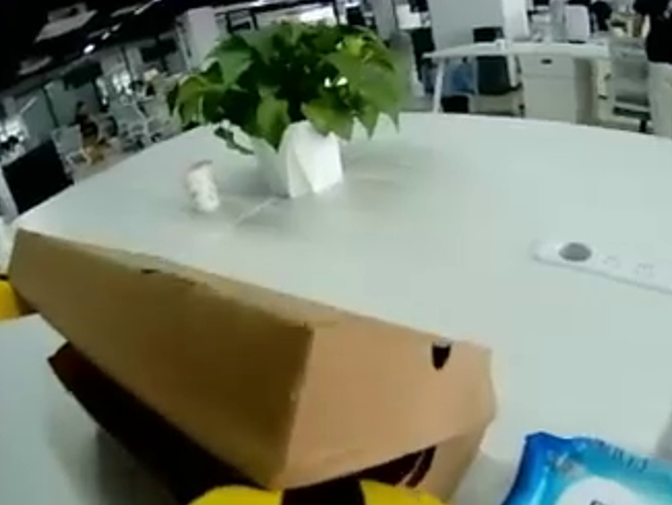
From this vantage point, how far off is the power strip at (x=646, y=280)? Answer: 0.37m
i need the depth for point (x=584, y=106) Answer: 2.71m
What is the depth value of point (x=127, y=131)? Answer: 5.48m
